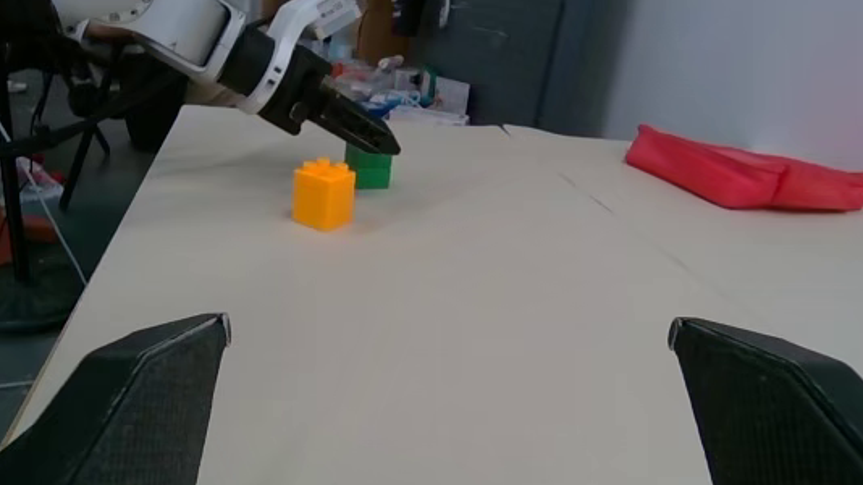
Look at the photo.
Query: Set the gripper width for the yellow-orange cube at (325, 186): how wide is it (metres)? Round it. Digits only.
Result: 0.04
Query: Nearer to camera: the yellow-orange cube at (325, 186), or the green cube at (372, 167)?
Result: yellow-orange cube
